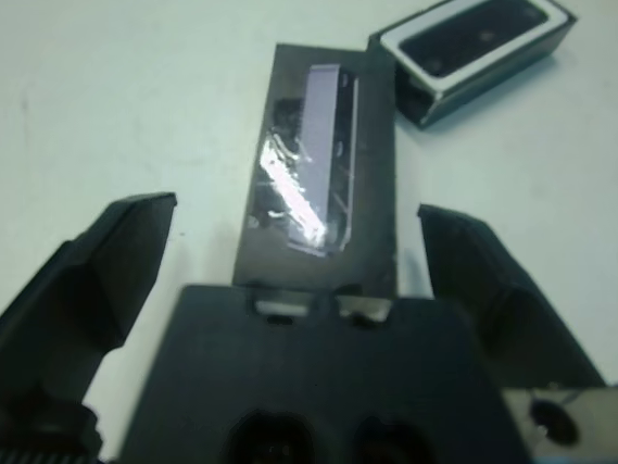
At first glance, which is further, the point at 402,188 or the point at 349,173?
the point at 402,188

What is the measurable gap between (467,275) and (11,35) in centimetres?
26.2

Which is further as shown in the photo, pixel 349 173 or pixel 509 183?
pixel 509 183

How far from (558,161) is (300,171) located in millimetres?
126

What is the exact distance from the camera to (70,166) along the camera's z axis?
14.2 cm

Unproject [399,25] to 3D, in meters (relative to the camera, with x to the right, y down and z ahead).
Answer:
(0.043, -0.100, 0.156)

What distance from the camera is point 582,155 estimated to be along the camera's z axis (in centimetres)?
15.6

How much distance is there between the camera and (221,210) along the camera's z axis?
0.137 m

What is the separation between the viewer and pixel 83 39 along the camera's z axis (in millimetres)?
173

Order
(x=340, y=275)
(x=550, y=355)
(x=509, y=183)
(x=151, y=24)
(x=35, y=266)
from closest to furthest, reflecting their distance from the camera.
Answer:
(x=550, y=355) → (x=340, y=275) → (x=35, y=266) → (x=509, y=183) → (x=151, y=24)

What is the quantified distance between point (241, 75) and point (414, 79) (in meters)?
0.086

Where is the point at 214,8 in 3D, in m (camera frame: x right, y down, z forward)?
(-0.056, -0.132, 0.186)

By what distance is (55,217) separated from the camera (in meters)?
0.132

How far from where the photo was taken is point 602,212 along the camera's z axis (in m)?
0.144

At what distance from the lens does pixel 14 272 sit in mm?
123

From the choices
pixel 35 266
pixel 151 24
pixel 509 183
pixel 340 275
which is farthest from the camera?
pixel 151 24

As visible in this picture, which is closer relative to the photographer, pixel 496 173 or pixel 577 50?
pixel 496 173

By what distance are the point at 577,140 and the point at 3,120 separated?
282 millimetres

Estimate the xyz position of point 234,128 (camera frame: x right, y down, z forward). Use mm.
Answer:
(-36, -50, 154)

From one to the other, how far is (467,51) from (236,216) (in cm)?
13.2

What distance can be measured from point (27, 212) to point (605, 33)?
0.327 m

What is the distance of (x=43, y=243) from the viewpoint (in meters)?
0.127

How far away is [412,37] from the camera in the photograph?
0.153m
